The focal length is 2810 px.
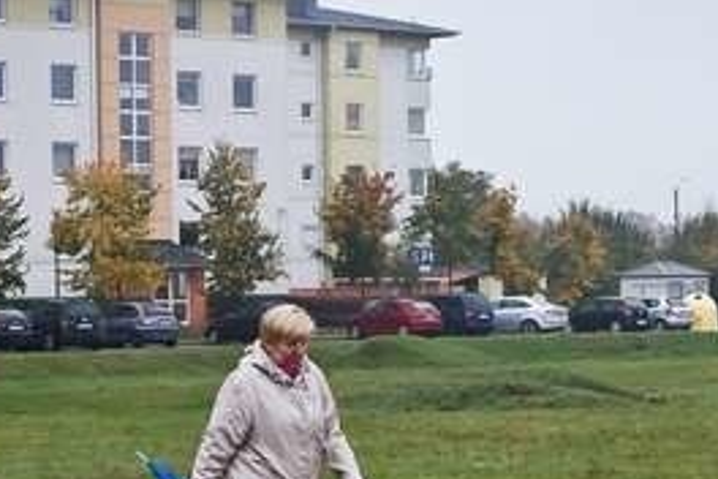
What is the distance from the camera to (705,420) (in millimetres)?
42754

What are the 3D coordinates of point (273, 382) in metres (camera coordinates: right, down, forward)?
(-0.41, 0.69, 13.47)

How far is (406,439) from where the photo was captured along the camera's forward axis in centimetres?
3895

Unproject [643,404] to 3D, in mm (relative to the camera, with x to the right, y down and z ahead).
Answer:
(5081, 2939, 50013)

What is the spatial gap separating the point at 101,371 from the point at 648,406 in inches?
1142

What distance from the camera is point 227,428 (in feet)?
44.0

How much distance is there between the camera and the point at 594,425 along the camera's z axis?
41773 millimetres

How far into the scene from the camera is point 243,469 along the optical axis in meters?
13.4

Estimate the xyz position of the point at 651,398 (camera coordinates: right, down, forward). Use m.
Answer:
(5.49, 2.99, 52.56)

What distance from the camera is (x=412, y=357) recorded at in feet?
246

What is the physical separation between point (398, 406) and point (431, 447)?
13.7 meters

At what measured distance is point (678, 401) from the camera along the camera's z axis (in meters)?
51.2

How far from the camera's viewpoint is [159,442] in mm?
38888

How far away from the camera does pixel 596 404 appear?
50068 millimetres
